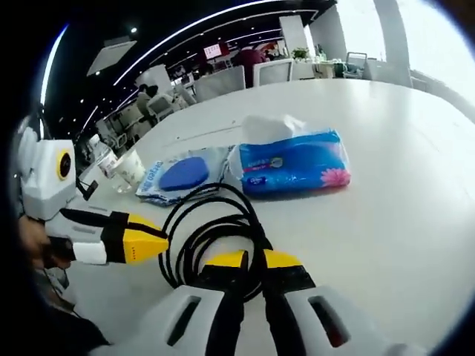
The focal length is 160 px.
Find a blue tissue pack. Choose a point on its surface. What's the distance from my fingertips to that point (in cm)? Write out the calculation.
Where the fingertips would meet: at (264, 245), depth ~ 12.8 cm
Blue tissue pack: at (307, 162), depth ~ 18.8 cm
Forward = object depth - fingertip depth = 18.8 - 12.8 = 6.0 cm
Right of the fingertips ~ 5.9 cm
Down from the fingertips ~ -7.8 cm
Total distance = sqrt(forward**2 + right**2 + down**2) = sqrt(6.0**2 + 5.9**2 + (-7.8)**2) = 11.5 cm
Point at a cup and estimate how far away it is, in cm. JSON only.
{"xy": [129, 167], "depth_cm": 26.6}
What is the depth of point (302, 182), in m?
0.179
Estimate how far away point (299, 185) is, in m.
0.180
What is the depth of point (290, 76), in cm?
116.0
